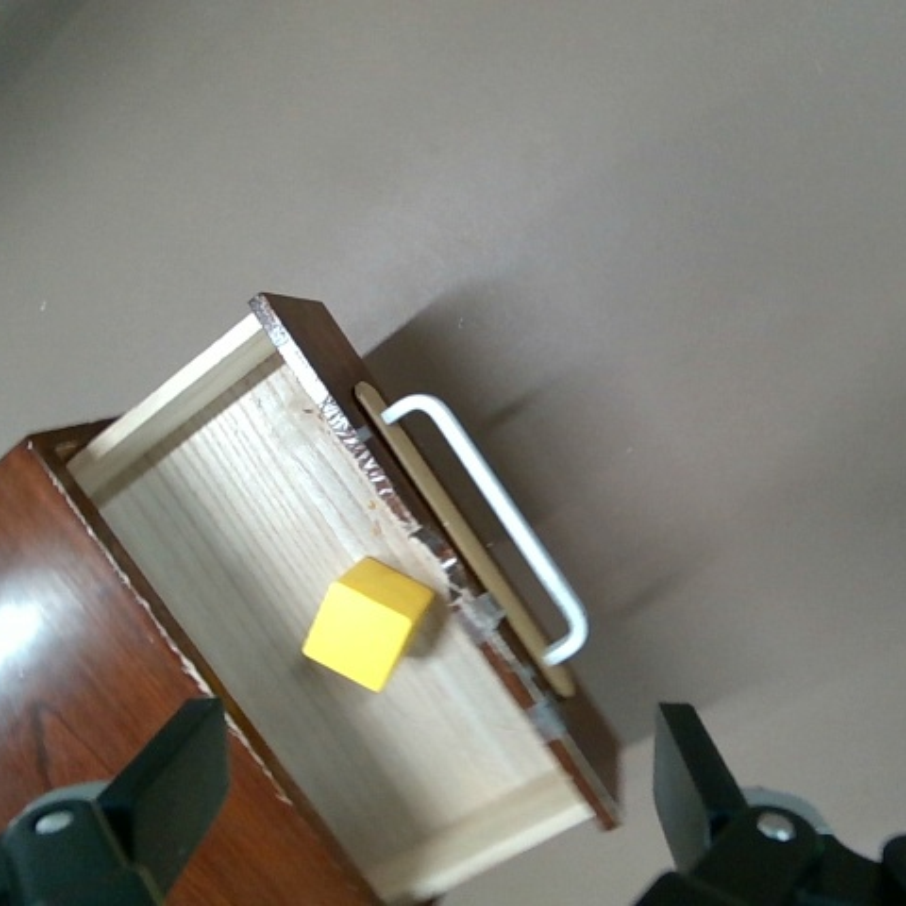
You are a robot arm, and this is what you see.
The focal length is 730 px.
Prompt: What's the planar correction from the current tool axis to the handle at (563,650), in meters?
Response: Move 0.050 meters right and 0.073 meters down.

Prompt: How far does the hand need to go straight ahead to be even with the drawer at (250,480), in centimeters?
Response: 29.2 centimeters.

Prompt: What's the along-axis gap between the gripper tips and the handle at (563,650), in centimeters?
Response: 22.7 centimeters in the pointing direction.

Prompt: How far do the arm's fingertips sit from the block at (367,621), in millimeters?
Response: Something like 243 millimeters.

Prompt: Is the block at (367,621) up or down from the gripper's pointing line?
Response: Go down.

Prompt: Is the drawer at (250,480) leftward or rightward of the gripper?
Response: Looks like left.

